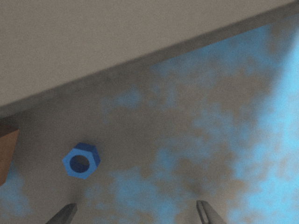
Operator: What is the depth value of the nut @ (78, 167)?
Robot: It's 10.0 centimeters away.
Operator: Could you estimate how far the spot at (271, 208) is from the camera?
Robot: It's 11.3 centimeters away.
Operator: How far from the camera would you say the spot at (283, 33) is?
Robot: The depth is 9.1 centimeters.
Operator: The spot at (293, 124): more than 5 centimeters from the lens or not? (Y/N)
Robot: Y
